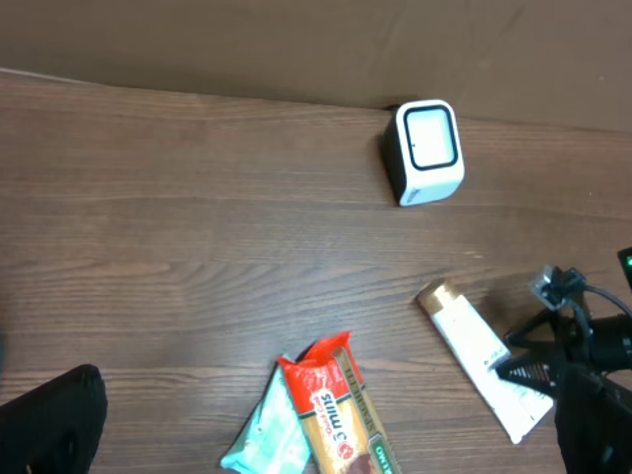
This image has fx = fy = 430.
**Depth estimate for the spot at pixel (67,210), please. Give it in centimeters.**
52.7

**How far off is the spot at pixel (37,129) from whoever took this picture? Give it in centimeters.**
55.7

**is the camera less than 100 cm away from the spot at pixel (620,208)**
Yep

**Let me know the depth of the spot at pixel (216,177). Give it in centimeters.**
57.9

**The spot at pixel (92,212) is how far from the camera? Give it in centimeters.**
53.1

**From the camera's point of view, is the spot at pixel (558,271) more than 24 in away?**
Nope

